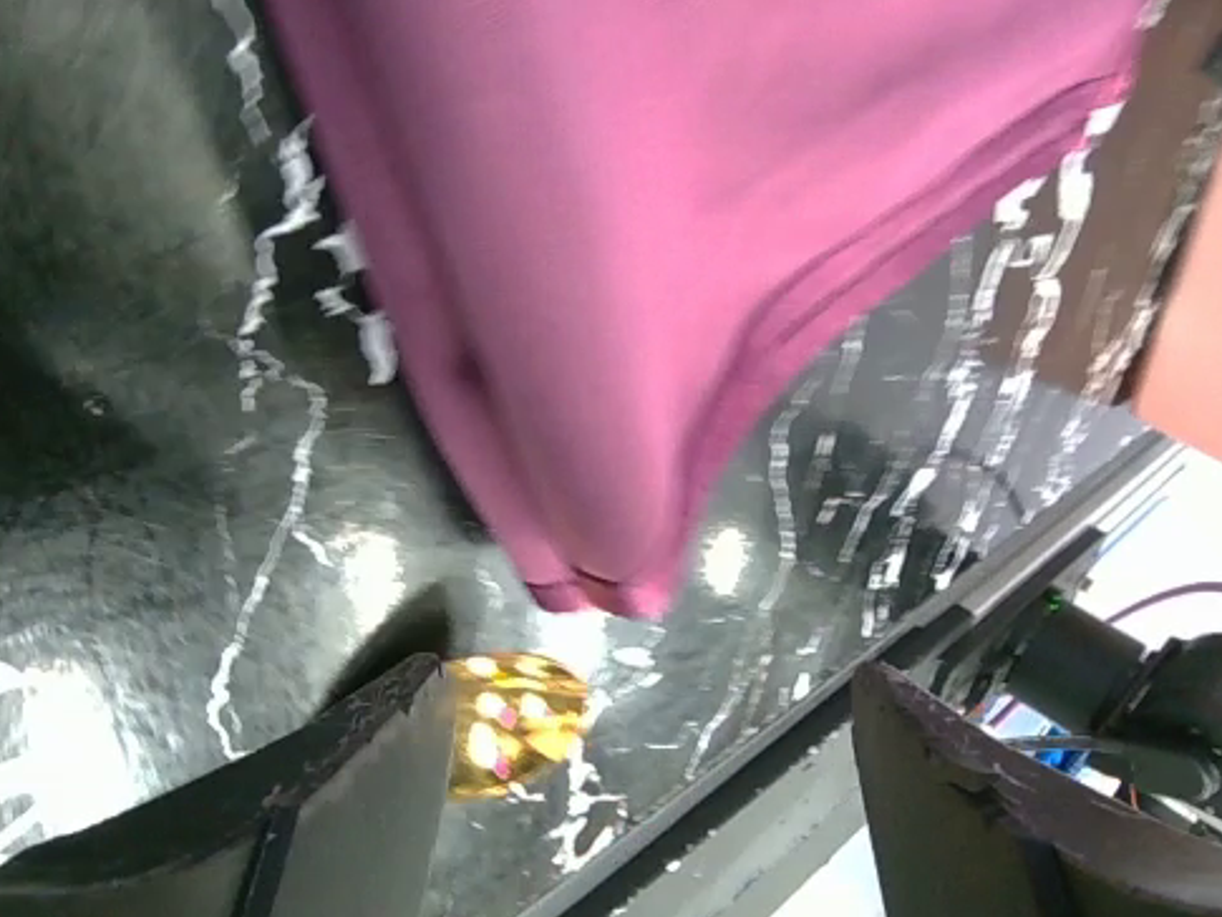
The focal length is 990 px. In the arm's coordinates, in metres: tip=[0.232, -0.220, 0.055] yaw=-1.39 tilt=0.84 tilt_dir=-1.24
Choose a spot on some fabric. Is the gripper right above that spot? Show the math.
Fabric: pixel (631, 165)
Spot straight below the gripper: (443, 521)
Error right in the picture ≈ 0.038 m
Error up in the picture ≈ 0.056 m
Picture right, in the arm's axes = (cos(yaw), sin(yaw)) = (cos(-1.39), sin(-1.39)) = (0.180, -0.984)
Picture up, in the arm's axes = (-sin(yaw), cos(yaw)) = (0.984, 0.180)
Move = error right * picture right + error up * picture up = 0.038 * (0.180, -0.984) + 0.056 * (0.984, 0.180) = (0.062, -0.027) m
New position = tip + move = (0.232, -0.220) + (0.062, -0.027) = (0.294, -0.247) m
Length of the move = sqrt(0.062^2 + (-0.027)^2) = 0.068 m
Lined up (within 0.02 m)? 0.068 >= 0.02, so no
